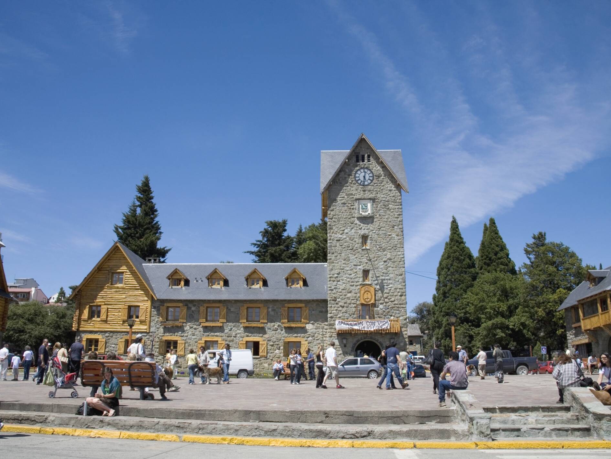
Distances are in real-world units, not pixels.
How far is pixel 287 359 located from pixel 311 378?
10.7m

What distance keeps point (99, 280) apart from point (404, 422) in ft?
117

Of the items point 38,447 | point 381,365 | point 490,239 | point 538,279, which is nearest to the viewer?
point 38,447

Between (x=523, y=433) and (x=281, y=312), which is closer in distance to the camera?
(x=523, y=433)

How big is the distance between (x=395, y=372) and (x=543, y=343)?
38.0 meters

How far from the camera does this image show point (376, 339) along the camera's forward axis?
39.2 m

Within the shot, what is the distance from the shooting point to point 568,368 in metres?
12.3

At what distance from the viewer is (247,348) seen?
3963 centimetres

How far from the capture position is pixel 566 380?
12.2 metres

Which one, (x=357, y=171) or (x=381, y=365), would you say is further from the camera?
(x=357, y=171)

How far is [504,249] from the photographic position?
62170mm

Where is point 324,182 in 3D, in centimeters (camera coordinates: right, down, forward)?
(154, -374, 4292)

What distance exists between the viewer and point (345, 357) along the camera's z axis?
3855 centimetres

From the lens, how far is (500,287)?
52.4 metres

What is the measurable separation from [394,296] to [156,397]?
27323 millimetres

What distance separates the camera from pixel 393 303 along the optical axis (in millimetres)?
39799

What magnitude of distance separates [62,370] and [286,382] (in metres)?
12.2

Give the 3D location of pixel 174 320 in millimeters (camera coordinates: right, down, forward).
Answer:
(-9976, 6935, 40459)

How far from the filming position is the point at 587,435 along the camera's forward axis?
10109mm

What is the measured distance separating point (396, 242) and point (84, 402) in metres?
32.2

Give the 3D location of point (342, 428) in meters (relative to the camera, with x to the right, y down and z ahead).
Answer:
(0.68, 3.67, 9.84)

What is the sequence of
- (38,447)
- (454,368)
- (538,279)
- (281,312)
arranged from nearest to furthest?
(38,447)
(454,368)
(281,312)
(538,279)

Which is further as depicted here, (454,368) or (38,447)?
(454,368)
